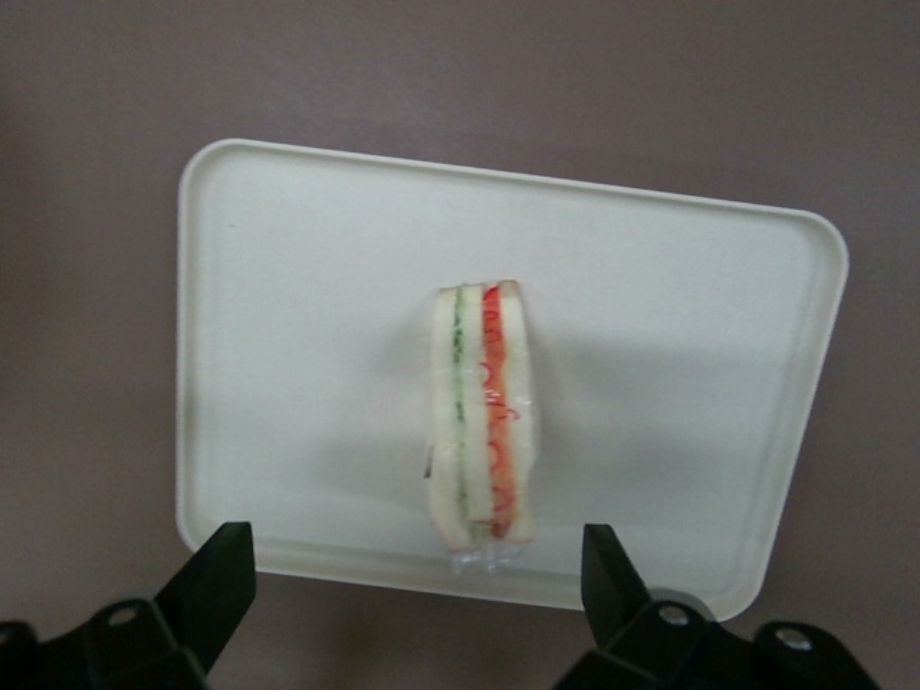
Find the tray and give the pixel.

x=286, y=260

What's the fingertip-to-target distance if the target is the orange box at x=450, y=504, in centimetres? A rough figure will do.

This photo doesn't show any orange box.

